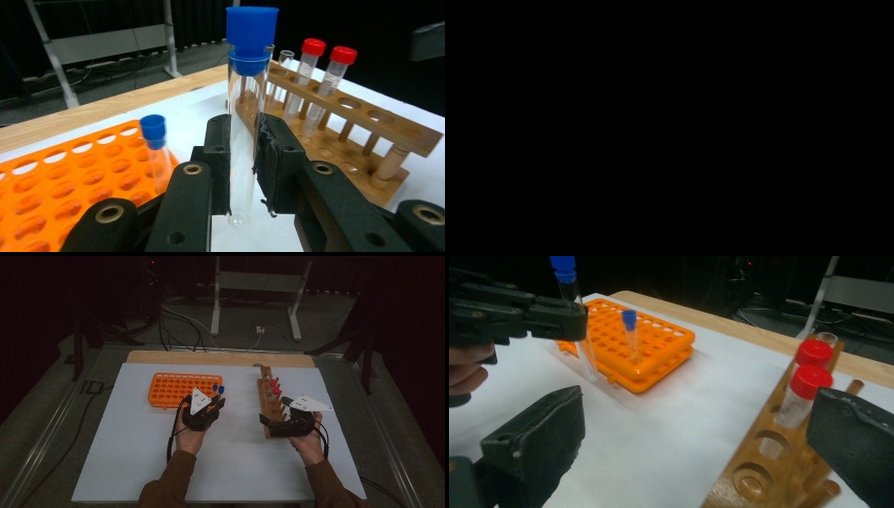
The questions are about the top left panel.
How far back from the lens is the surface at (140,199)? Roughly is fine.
176 mm
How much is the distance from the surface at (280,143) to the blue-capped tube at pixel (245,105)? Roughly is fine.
19 mm
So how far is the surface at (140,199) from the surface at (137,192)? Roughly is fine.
6 mm
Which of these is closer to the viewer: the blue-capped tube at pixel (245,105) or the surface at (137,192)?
the blue-capped tube at pixel (245,105)
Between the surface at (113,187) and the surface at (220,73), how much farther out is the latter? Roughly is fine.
332 mm
